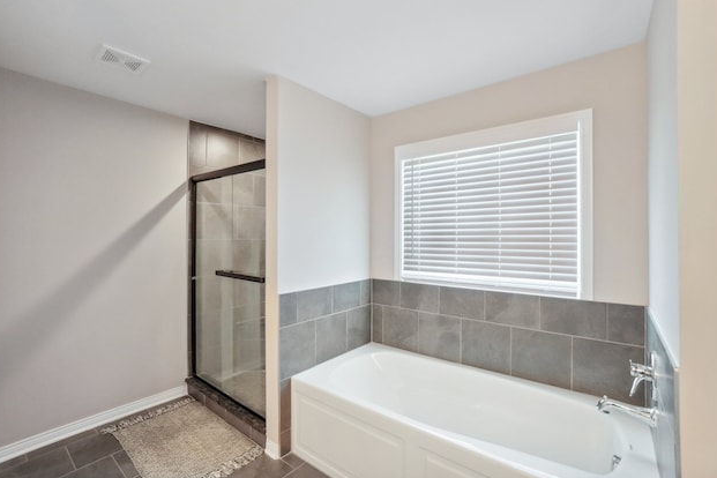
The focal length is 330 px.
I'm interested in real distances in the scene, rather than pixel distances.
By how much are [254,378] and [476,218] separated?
199 centimetres

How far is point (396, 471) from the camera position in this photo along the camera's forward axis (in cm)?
166

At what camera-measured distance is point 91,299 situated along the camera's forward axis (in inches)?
93.0

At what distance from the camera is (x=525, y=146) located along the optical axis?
84.2 inches

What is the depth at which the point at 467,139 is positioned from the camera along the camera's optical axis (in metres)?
2.36

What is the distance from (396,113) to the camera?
2.74 metres

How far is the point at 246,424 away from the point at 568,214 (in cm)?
254

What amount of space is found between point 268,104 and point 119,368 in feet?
7.51

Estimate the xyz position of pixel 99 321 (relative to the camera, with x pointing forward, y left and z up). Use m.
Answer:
(2.41, 1.91, -0.61)

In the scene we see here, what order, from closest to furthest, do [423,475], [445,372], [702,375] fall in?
[702,375] < [423,475] < [445,372]

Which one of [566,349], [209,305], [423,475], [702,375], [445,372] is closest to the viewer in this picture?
[702,375]

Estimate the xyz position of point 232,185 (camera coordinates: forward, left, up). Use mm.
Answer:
(2595, 1001, 427)

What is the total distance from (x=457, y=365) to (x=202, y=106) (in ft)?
9.14

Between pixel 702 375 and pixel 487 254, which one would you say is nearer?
pixel 702 375

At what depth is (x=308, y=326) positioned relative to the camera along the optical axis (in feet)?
7.55

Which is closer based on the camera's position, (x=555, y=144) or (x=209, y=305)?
(x=555, y=144)

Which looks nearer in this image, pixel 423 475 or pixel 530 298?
pixel 423 475

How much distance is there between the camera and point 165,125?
2.76 metres

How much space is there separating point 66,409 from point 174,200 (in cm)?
167

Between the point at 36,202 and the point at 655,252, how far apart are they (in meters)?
3.51

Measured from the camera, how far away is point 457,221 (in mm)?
2452

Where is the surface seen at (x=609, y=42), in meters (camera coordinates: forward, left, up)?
(1.77, -1.34, 1.05)

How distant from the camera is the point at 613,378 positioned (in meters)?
1.86
